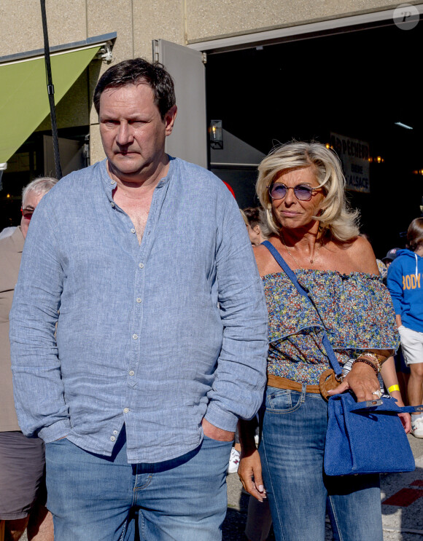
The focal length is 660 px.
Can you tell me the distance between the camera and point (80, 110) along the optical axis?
7.80 metres

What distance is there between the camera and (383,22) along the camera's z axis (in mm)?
6426

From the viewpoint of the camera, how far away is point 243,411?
207 cm

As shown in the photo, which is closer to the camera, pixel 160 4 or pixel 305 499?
pixel 305 499

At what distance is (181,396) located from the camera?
1995 mm

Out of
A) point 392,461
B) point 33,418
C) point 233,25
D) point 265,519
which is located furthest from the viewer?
point 233,25

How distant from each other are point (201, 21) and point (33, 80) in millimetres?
2012

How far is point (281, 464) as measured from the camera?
2.49 metres

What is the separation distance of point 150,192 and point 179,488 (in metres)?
0.93

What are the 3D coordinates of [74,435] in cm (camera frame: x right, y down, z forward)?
(-41, 50, 199)

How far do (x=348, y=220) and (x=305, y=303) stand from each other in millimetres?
469

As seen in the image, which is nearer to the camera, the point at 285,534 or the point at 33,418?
the point at 33,418

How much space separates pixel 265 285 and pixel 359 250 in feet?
1.49

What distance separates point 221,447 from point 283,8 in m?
5.74

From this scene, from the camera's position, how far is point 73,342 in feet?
6.53

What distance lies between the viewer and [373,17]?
639cm

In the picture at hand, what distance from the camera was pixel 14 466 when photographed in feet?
10.1

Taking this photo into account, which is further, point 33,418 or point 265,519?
point 265,519

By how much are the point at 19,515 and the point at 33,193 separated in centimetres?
154

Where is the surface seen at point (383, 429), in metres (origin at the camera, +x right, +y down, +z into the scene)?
(0.63, 0.58, 2.42)

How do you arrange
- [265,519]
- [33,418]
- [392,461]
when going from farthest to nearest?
[265,519] > [392,461] > [33,418]

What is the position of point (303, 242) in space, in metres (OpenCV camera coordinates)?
(0.38, -0.12, 2.76)

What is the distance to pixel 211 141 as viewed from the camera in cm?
900
